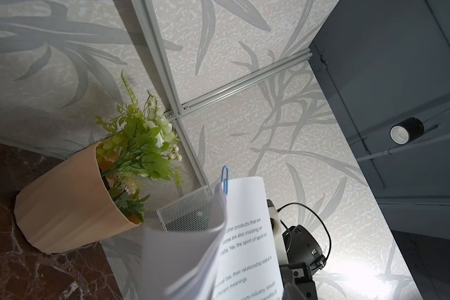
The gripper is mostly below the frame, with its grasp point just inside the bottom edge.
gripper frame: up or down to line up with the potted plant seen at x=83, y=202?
The gripper should go down.
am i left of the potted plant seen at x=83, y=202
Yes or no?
No.
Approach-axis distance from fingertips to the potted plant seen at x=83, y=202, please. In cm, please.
28.1 cm more.
